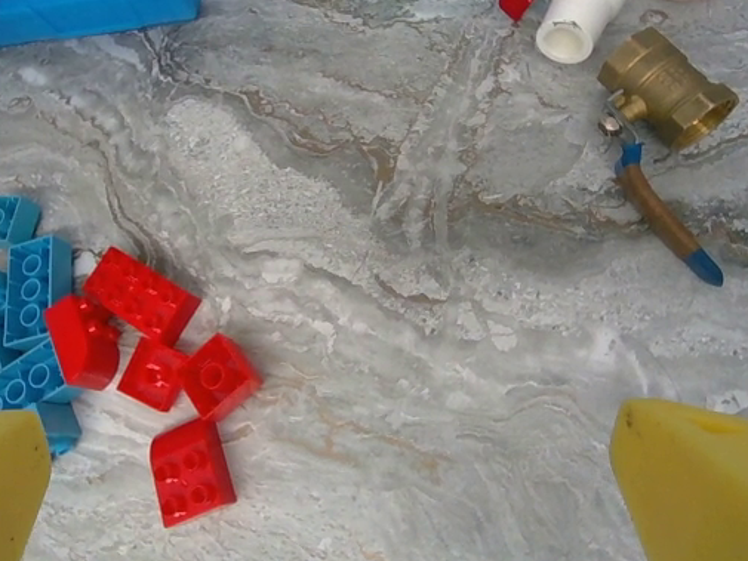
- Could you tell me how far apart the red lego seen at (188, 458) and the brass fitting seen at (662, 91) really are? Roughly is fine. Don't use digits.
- Twenty-nine centimetres
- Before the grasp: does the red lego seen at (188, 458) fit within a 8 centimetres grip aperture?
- Yes
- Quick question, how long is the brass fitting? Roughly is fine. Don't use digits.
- Six centimetres
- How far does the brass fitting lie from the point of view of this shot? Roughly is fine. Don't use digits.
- Twenty-eight centimetres
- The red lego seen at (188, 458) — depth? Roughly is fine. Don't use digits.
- Twenty-eight centimetres
